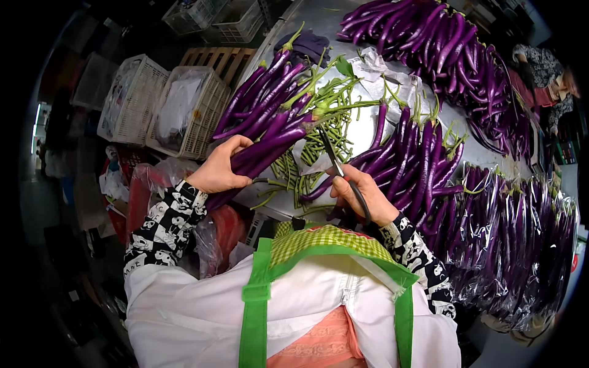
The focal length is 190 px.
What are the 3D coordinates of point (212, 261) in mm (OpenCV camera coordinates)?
(-256, 215, 442)

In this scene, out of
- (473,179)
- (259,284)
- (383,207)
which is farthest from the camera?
(473,179)

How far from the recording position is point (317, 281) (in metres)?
0.195

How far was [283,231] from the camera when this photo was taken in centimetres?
49.8

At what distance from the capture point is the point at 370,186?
0.997ft

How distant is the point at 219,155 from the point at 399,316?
353 millimetres

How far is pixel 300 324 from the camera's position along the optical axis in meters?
0.143

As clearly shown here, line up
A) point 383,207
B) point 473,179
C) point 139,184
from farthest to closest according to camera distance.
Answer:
1. point 139,184
2. point 473,179
3. point 383,207

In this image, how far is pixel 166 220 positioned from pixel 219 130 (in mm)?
300

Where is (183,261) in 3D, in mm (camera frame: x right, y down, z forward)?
(-605, 389, 741)

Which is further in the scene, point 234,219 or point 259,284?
point 234,219

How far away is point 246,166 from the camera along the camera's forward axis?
342mm

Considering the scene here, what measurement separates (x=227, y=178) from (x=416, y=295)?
13.80 inches

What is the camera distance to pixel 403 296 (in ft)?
0.554

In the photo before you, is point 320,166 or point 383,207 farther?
point 320,166

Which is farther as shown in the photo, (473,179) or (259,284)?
(473,179)

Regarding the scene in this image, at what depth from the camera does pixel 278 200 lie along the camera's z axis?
0.521 metres

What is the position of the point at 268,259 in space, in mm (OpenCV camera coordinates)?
(-47, 97, 224)

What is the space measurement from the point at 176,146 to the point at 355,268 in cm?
124.9

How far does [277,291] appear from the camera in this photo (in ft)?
0.579

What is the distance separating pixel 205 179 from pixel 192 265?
0.719 meters

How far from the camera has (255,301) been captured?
6.26 inches

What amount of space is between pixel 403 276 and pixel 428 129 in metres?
0.374
